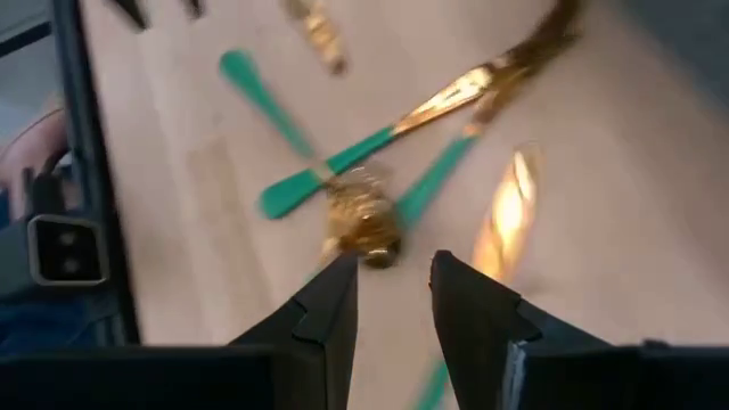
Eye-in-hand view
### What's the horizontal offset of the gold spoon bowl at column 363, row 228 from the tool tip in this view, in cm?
My estimate is 1.0 centimetres to the left.

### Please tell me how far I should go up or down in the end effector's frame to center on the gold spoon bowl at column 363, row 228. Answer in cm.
Go 4.1 centimetres down.

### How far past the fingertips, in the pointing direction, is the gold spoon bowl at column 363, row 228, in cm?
Looks like 11.5 centimetres.

